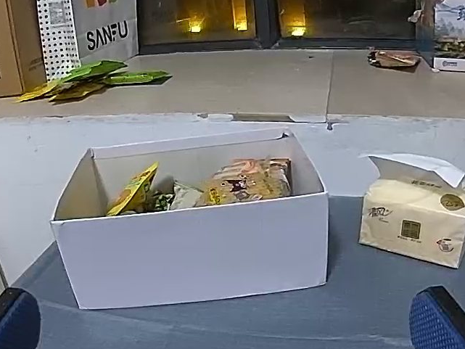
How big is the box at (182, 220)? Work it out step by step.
True size ≈ 27.6 cm
Endpoints: (54, 236), (328, 203)
Size in the image = √((328 - 54)² + (236 - 203)²) = 276 px
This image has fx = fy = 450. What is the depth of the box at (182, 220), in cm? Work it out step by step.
Distance = focal length · true size / size in the image = 450 · 27.6 / 276 = 45.0 cm
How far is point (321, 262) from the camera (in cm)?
46.0
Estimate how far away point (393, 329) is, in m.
0.398
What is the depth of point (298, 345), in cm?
39.7
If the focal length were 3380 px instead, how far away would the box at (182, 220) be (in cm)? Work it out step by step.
Distance = focal length · true size / size in the image = 3380 · 27.6 / 276 = 338.0 cm
